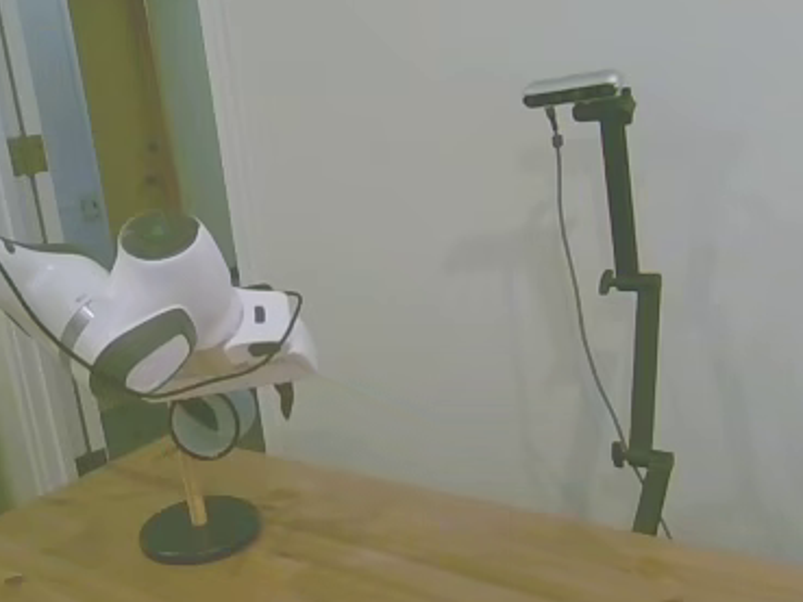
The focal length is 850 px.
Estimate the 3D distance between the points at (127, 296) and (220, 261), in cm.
9.5
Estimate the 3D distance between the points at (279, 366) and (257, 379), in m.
0.033
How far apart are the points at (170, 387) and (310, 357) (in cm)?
15.8
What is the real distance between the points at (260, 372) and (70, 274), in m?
0.233
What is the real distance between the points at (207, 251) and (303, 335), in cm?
17.4
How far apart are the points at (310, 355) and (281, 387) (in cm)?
8.1
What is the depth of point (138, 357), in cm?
73.4
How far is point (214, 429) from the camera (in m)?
1.019
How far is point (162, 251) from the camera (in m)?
0.731
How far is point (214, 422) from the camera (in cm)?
100.6
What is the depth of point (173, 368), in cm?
77.2
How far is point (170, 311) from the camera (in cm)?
75.1
